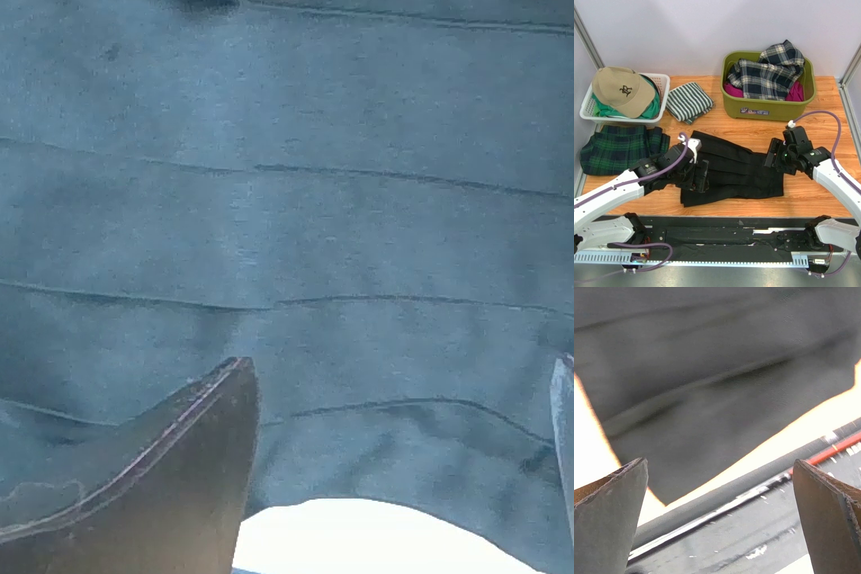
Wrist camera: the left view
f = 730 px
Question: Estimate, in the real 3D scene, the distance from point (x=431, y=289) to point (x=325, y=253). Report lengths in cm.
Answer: around 3.8 cm

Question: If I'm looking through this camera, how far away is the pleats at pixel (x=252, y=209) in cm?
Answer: around 25.3 cm

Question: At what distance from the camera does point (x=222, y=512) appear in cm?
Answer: around 12.4 cm

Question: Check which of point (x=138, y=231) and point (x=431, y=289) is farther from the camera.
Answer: point (x=138, y=231)

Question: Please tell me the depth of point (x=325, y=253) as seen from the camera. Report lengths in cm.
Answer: around 24.7 cm

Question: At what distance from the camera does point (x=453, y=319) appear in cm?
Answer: around 23.3 cm

